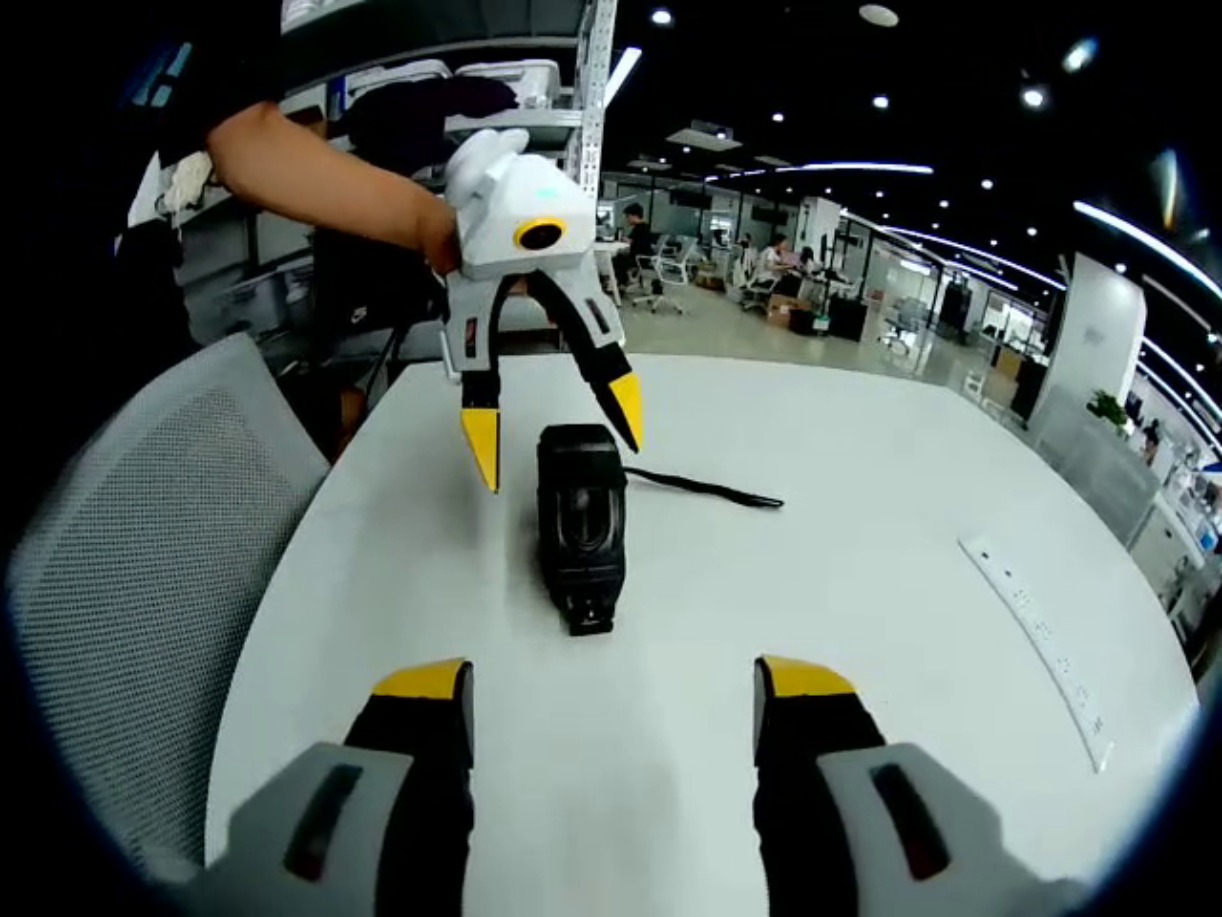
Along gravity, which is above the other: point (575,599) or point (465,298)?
Point (465,298).
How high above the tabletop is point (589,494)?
7.1 cm.
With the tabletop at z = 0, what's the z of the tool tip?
7.0 cm.
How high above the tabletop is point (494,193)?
21.0 cm.
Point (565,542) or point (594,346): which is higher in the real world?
Point (594,346).
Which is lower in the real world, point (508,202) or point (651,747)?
Point (651,747).
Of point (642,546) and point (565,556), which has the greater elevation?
Point (565,556).
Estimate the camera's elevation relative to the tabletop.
19.2 cm.
